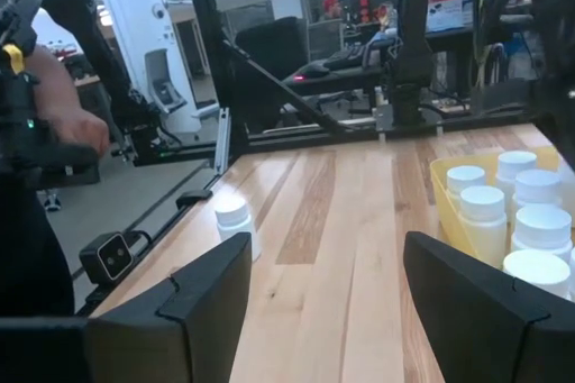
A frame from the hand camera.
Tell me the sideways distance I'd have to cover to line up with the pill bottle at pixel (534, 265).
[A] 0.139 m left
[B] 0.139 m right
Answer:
[B]
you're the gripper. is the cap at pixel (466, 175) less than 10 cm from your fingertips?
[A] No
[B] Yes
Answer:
[A]
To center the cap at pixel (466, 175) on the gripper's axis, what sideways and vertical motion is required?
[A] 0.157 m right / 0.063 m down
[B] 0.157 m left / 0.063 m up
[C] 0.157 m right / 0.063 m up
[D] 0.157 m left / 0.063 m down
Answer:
[A]
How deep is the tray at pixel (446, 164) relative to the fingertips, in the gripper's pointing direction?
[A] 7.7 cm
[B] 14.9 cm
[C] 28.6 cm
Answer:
[C]
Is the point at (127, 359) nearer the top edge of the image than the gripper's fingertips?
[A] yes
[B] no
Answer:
[B]
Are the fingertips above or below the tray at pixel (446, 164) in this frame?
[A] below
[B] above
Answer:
[A]
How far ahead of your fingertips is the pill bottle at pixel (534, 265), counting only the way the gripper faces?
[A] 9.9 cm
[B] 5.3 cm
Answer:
[A]
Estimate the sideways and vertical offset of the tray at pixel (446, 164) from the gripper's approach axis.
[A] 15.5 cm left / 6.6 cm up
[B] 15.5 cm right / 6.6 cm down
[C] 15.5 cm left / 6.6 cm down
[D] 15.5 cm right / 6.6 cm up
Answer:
[B]
